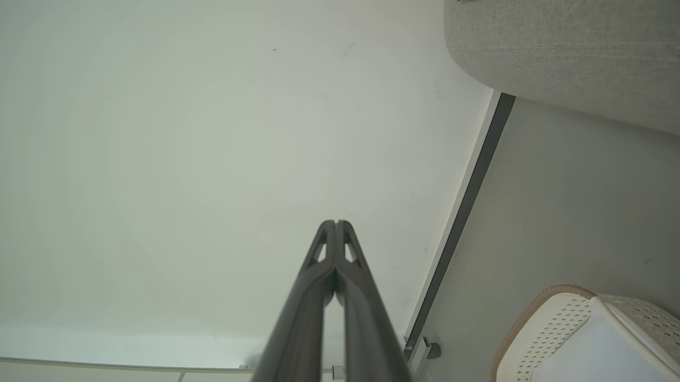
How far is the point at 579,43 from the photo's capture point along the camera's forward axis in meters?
0.17

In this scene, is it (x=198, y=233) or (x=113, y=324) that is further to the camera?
(x=113, y=324)

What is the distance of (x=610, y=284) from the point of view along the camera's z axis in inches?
16.13

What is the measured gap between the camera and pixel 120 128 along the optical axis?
0.61 m

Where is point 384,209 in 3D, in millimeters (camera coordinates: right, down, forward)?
(138, -3, 783)

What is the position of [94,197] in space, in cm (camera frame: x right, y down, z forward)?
(-66.5, -3.5, 68.8)

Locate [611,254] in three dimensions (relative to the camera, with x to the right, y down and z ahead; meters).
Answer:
(0.458, 0.075, 0.413)

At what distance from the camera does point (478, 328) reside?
73.7 centimetres

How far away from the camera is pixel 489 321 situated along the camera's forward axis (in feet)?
2.29

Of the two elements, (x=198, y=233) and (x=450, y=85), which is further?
(x=198, y=233)

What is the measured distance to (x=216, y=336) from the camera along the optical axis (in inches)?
40.28

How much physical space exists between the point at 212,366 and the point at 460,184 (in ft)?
4.08

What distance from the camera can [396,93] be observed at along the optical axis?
61.8 cm

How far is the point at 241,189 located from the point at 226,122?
0.18 meters

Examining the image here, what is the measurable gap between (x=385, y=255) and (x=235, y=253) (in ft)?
1.59

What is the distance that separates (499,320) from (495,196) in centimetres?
32.8

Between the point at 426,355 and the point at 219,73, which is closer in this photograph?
the point at 219,73

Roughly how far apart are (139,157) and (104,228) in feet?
0.91

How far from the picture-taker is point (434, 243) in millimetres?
863

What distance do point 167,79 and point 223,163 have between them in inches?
8.55

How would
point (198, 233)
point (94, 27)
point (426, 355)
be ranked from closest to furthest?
point (94, 27) → point (198, 233) → point (426, 355)

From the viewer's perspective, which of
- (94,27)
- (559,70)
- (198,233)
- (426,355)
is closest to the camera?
(559,70)

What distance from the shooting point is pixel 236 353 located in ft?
3.57
